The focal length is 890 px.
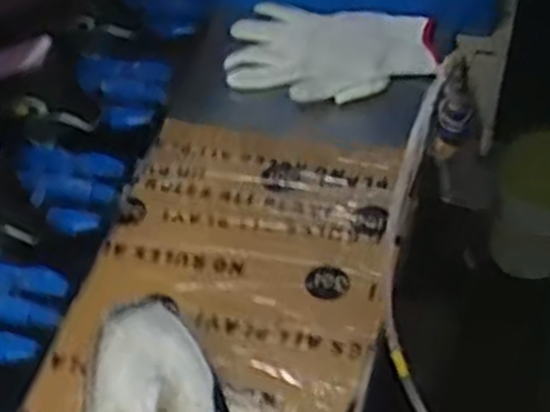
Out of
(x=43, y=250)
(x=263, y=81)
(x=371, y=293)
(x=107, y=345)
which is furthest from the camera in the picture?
(x=263, y=81)

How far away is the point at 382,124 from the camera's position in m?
0.829

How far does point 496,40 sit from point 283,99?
0.217 meters

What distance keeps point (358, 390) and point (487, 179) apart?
27.9cm

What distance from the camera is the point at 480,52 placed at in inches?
35.42

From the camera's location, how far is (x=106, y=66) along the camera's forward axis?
36.47 inches

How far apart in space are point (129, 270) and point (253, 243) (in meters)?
0.102

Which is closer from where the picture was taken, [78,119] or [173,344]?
[173,344]

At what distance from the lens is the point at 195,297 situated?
0.689 m

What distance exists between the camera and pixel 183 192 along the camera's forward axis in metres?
0.763

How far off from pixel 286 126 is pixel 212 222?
5.38 inches

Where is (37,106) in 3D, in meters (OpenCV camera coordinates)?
(-0.222, -0.094, 0.819)

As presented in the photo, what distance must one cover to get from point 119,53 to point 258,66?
0.181 meters

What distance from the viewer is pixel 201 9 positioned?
1.022 metres

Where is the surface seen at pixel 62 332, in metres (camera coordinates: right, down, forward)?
(-0.164, 0.098, 0.676)

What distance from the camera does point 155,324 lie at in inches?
23.95

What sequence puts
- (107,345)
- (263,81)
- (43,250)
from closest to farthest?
1. (107,345)
2. (43,250)
3. (263,81)

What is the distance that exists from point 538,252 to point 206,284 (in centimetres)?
32.1

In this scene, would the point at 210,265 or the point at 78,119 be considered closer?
the point at 210,265

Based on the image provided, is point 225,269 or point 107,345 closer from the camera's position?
point 107,345

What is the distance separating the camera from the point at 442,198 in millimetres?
826

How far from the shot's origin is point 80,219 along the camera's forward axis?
80.7 centimetres

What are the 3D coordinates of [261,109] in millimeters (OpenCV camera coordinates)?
(-13, -89, 829)
